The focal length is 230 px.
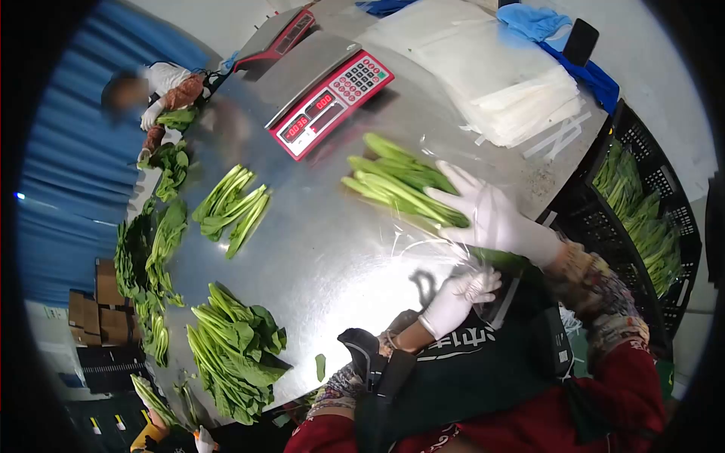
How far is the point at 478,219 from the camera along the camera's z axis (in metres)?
0.271

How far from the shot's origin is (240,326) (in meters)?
0.451

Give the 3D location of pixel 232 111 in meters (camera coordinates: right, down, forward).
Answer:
(-0.680, -0.585, 0.891)

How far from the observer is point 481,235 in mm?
273

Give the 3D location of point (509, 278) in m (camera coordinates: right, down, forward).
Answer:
(0.234, 0.080, 0.329)

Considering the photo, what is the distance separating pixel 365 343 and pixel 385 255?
0.700 ft

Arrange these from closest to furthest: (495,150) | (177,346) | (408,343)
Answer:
(408,343) → (495,150) → (177,346)

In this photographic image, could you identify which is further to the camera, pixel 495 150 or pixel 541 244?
pixel 495 150

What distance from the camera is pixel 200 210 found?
0.573m

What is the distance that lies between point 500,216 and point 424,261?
0.546 ft

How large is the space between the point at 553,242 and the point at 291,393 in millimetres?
610

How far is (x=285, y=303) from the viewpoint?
1.567 ft

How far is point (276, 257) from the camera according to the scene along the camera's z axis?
1.656 ft

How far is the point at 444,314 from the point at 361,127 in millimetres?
394

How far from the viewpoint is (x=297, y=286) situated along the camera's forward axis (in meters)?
0.473

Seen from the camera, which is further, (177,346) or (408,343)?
(177,346)

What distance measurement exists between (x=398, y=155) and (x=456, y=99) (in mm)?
193

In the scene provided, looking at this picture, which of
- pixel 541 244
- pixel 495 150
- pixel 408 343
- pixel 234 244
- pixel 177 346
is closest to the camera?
pixel 541 244

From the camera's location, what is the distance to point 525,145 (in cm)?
35.0

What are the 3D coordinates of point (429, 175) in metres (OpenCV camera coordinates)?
(0.090, -0.081, 0.333)

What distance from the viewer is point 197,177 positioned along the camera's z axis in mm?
793

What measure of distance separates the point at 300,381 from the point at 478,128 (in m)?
0.659
